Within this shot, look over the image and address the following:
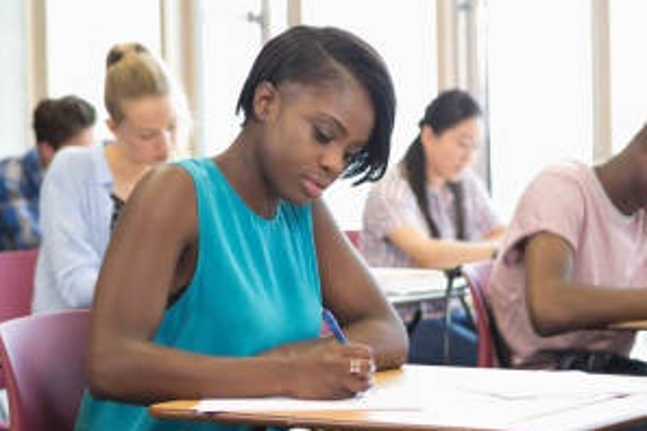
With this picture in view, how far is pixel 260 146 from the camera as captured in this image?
2300mm

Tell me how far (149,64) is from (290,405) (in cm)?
233

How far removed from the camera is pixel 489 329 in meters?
3.28

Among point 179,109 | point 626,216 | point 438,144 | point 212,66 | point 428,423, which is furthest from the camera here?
point 212,66

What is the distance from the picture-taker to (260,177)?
2.32 m

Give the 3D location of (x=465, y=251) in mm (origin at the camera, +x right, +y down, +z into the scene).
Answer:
(503, 127, 5178)

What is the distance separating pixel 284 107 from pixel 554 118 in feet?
13.7

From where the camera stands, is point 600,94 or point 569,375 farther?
point 600,94

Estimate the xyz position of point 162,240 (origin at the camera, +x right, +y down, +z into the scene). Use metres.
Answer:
(-0.24, 0.04, 2.13)

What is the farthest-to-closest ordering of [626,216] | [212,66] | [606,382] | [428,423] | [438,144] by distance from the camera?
[212,66] → [438,144] → [626,216] → [606,382] → [428,423]

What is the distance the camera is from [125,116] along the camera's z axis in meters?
4.08

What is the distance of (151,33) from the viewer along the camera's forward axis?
25.3 ft

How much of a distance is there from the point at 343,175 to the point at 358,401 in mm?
492

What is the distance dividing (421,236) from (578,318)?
226cm

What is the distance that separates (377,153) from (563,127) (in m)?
4.06

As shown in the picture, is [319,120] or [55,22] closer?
[319,120]

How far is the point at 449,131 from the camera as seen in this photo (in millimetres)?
5510

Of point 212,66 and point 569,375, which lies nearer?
point 569,375

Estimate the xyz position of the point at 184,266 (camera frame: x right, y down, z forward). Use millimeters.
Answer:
(-212, 78, 2219)

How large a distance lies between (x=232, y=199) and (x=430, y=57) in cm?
451

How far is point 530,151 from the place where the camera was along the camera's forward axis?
21.0 feet

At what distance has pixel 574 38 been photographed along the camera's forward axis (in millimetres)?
6227

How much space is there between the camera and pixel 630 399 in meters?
1.98
